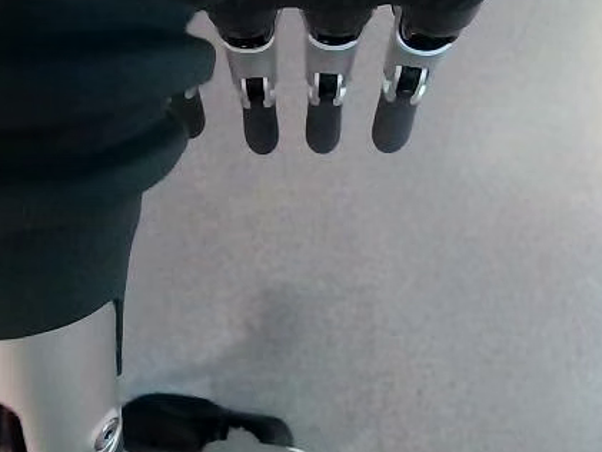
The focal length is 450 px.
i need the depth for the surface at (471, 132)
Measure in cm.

66.6cm.

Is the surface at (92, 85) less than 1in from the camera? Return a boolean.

False

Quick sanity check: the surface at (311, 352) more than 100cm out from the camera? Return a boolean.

False

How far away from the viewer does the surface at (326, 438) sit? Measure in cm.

52.1cm.

